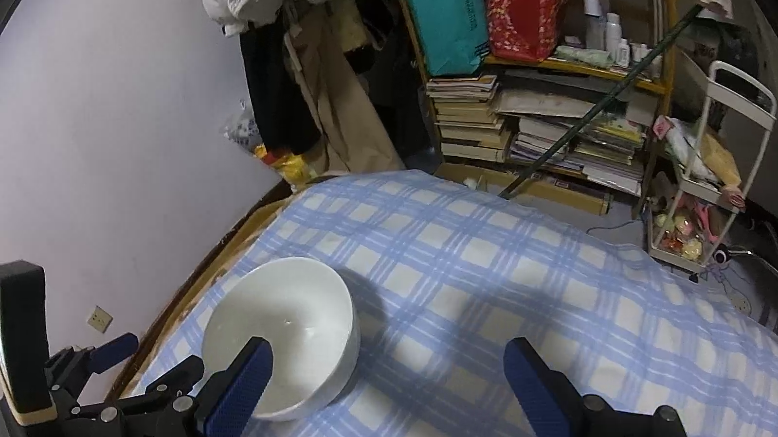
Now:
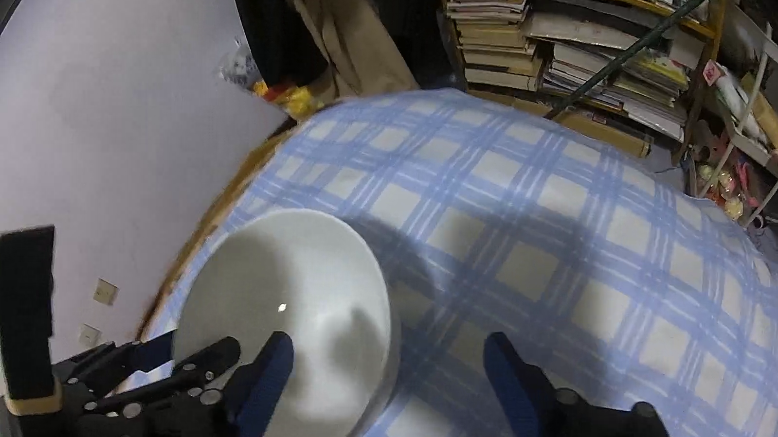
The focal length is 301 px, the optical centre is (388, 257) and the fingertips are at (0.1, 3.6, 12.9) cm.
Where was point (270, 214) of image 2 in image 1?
[275, 262]
